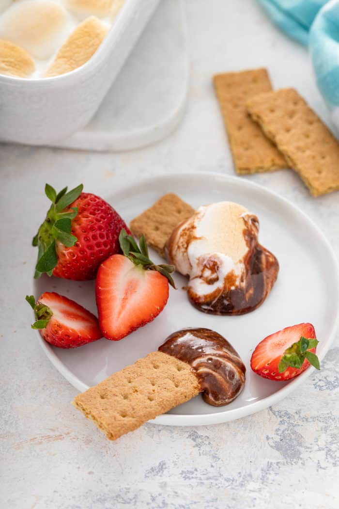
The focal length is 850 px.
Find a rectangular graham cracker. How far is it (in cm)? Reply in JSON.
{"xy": [137, 393], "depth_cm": 42.0}
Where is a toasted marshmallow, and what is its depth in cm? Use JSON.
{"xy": [223, 260], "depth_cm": 46.6}
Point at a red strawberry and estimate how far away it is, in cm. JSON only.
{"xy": [130, 289], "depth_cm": 45.0}
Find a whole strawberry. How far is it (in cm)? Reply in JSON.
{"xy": [76, 234], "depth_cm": 45.4}
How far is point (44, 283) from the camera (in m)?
0.49
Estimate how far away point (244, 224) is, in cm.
47.9
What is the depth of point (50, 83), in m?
0.47
